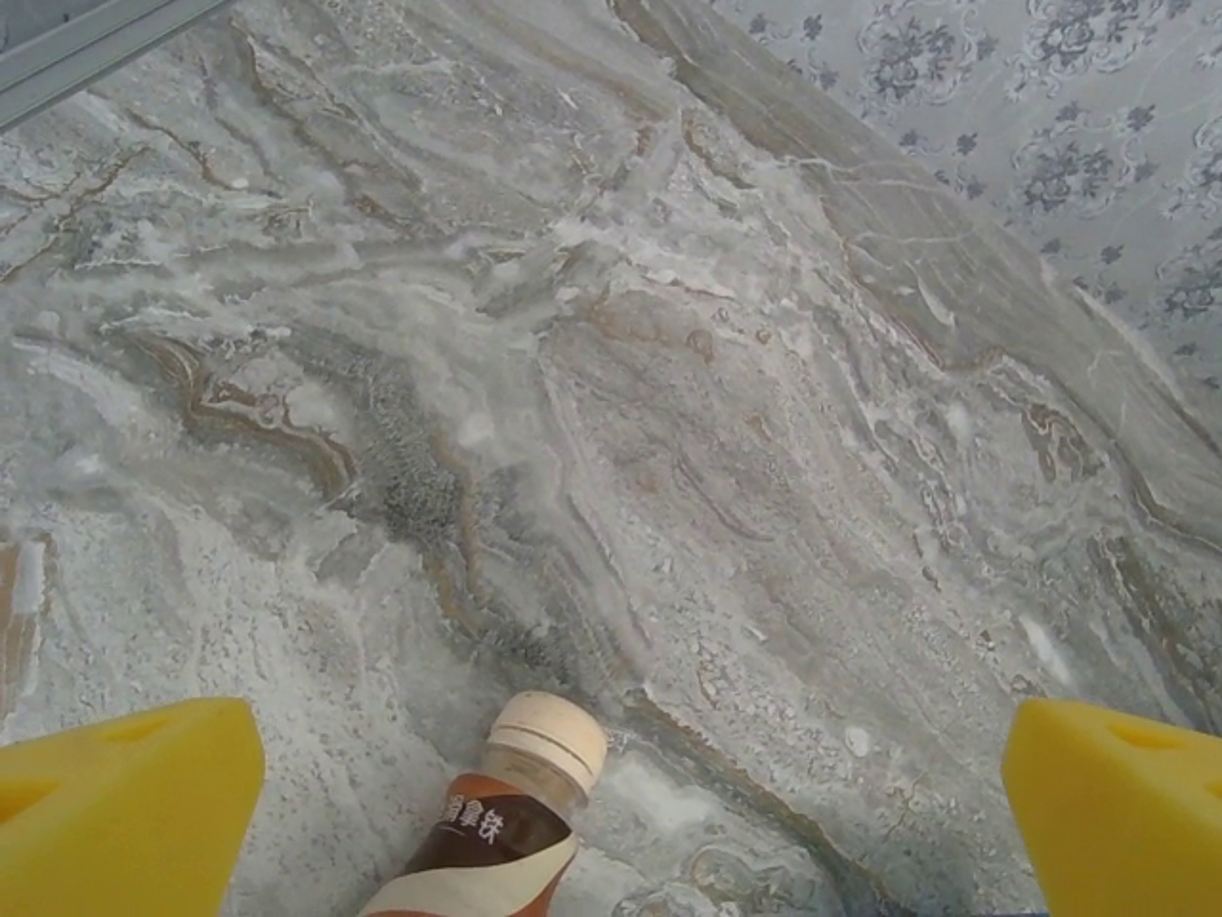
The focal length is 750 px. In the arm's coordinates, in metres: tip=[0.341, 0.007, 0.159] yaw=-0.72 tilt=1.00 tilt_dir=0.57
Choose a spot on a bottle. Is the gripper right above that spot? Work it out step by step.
Bottle: at (493, 858)
Where the gripper would land: (447, 800)
Error right in the image ≈ 0.010 m
Error up in the image ≈ -0.013 m
Image right, in the arm's axes = (cos(yaw), sin(yaw)) = (cos(-0.72), sin(-0.72)) = (0.752, -0.659)
Image up, in the arm's axes = (-sin(yaw), cos(yaw)) = (0.659, 0.752)
Move = error right * image right + error up * image up = 0.010 * (0.752, -0.659) + (-0.013) * (0.659, 0.752) = (-0.001, -0.016) m
New position = tip + move = (0.341, 0.007) + (-0.001, -0.016) = (0.340, -0.009) m
Length of the move = sqrt((-0.001)^2 + (-0.016)^2) = 0.016 m
Lined up (within 0.02 m)? 0.016 < 0.02, so yes
